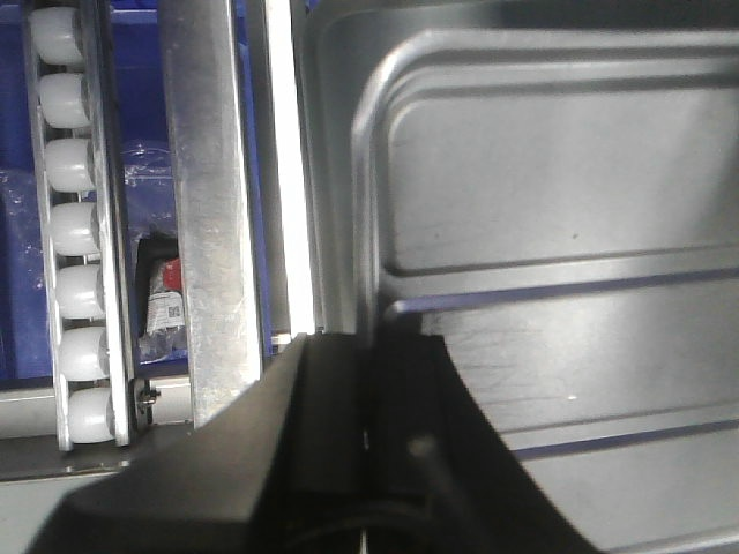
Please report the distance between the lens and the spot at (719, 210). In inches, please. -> 5.2 inches
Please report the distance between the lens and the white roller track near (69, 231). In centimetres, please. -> 32.7 centimetres
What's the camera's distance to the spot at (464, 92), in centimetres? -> 11.5 centimetres
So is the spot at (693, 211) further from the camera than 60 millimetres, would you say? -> yes
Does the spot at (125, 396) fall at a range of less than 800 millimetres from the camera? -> yes
